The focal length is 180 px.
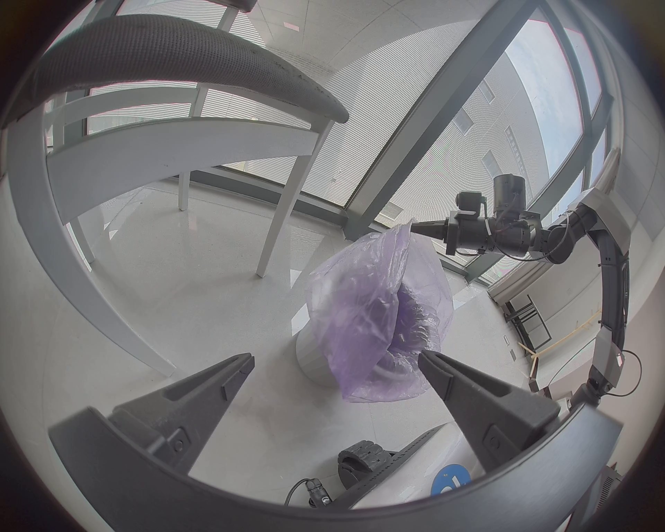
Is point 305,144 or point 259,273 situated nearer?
point 305,144

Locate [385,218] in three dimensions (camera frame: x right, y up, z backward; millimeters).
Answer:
(293, 271, -961)

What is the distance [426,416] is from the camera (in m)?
0.43

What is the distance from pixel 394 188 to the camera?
25.79 inches

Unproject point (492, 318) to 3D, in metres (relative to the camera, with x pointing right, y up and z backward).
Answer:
(1.506, -0.492, -1.305)

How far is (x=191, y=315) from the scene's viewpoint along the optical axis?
321 mm

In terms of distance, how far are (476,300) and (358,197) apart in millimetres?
1423

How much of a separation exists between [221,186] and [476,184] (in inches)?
52.46

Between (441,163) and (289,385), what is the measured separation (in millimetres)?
1070

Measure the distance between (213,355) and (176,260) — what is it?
10.36 inches

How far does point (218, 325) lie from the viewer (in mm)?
343

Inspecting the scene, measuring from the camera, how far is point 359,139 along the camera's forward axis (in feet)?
2.05

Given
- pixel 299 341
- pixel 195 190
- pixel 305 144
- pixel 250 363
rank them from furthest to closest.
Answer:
pixel 195 190, pixel 299 341, pixel 305 144, pixel 250 363

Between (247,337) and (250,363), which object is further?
(247,337)

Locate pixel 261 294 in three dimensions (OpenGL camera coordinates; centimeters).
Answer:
(-18.7, -7.2, -44.8)

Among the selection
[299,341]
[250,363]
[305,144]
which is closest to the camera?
[250,363]

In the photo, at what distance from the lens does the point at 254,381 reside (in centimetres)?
31.1

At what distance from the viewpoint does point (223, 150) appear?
0.356 ft

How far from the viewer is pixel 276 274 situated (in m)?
0.51

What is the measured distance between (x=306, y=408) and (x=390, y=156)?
85.1 centimetres

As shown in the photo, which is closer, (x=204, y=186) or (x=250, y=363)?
(x=250, y=363)

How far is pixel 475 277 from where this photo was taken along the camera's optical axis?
4.702 feet

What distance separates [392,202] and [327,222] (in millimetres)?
368
